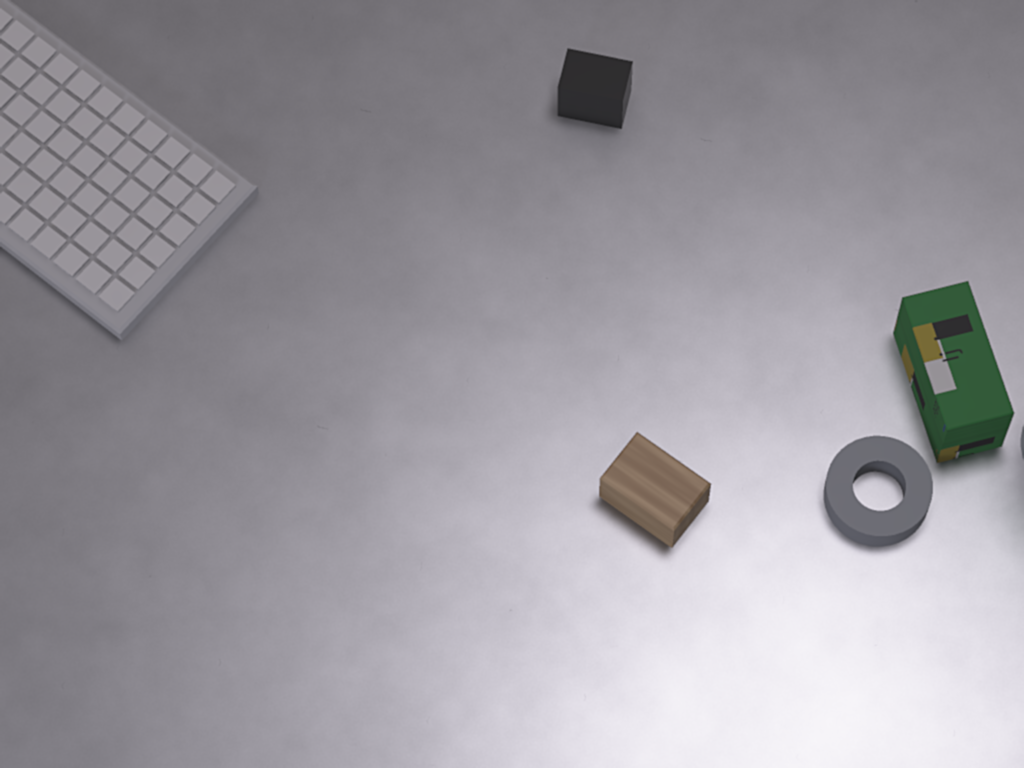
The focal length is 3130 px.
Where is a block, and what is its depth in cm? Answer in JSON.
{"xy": [594, 88], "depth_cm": 196.4}
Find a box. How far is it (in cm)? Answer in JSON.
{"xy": [952, 372], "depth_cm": 187.0}
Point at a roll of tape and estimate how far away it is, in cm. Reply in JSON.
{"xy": [886, 462], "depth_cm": 189.1}
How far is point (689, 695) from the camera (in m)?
1.856
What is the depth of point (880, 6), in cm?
202.8
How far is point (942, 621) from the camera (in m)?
1.872
